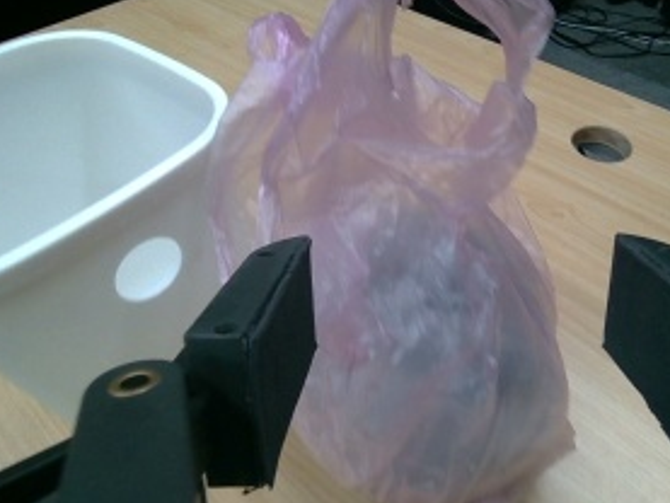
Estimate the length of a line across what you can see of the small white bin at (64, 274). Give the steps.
Physical span: about 16.2 cm
Edges: (66, 32), (66, 417)
Span in pixels = 417 - 32 = 385 px
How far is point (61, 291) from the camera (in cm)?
16.2
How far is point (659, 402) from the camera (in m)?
0.087
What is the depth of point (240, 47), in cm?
53.3
